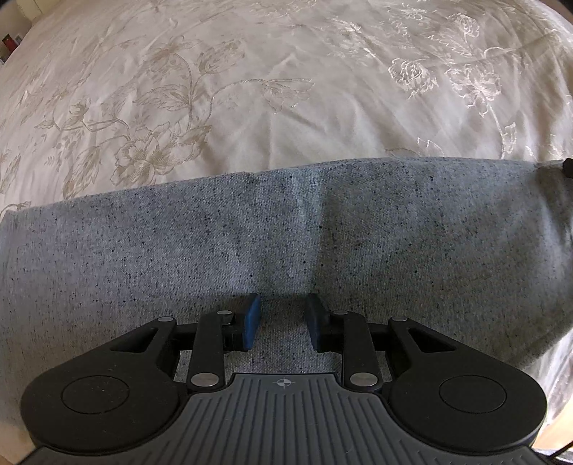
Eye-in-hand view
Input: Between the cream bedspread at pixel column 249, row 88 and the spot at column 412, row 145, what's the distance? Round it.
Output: 6 in
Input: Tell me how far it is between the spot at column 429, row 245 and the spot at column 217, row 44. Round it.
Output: 11 in
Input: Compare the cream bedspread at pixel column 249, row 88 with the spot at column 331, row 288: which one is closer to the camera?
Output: The spot at column 331, row 288
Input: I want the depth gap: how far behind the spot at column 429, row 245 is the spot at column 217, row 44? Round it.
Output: 4 in
